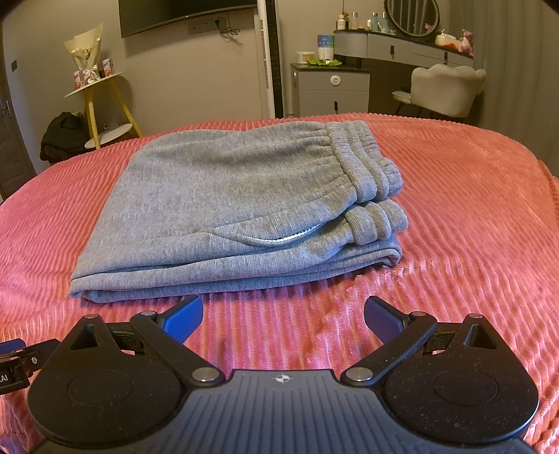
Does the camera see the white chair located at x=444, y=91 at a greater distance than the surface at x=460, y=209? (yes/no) Yes.
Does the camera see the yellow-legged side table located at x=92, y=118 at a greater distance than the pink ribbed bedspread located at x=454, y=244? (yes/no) Yes.
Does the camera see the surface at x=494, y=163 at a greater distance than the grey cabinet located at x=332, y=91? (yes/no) No.
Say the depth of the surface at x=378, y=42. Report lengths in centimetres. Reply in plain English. The camera is separated from the surface at x=378, y=42 by 108.4 cm.
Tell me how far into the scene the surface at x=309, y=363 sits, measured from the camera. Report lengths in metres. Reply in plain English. The z-distance from the camera to the surface at x=309, y=363 is 0.155 m.
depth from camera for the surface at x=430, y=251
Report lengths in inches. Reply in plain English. The distance between the lens and the surface at x=430, y=251 is 9.0 in.
